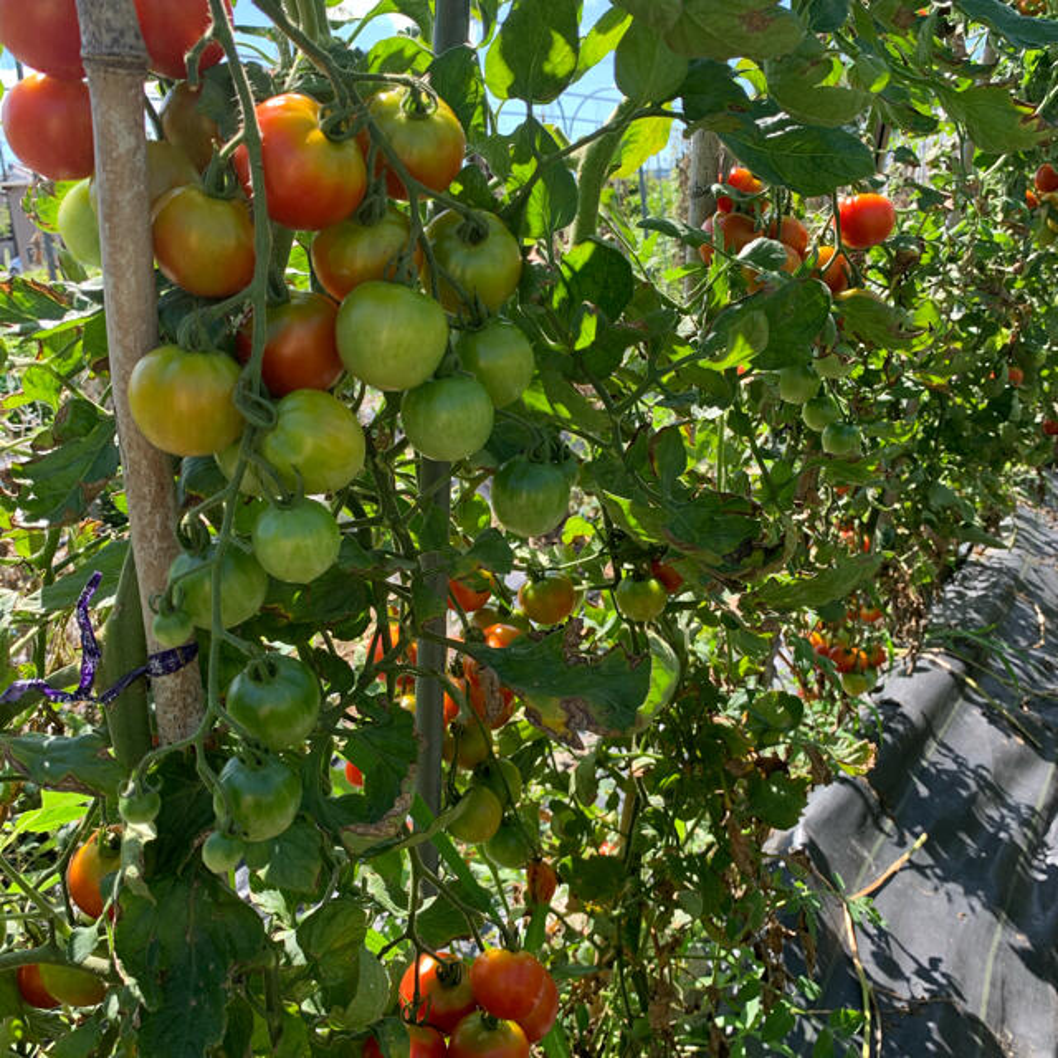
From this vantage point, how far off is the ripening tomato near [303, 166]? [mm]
approx. 495 mm

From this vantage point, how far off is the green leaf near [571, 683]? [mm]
approx. 593 mm

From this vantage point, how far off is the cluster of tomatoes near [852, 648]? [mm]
approx. 1765 mm

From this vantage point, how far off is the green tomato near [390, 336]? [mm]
approx. 499 mm

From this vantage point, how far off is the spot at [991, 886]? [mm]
approx. 1632 mm

